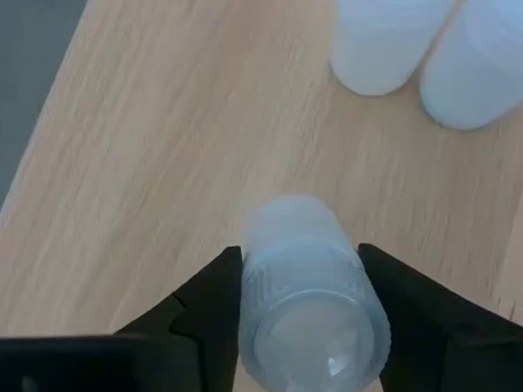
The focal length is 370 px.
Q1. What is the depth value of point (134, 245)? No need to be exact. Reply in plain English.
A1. Maybe 0.14 meters.

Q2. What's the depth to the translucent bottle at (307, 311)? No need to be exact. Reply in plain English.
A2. I'd say 0.08 meters.

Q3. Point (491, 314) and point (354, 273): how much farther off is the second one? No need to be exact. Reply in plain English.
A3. Approximately 0.02 meters.

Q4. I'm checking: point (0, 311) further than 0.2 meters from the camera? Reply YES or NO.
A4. NO

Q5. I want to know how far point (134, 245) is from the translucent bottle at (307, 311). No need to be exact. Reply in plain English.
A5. Best guess: 0.09 meters.

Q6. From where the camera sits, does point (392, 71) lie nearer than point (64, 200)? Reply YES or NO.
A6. YES

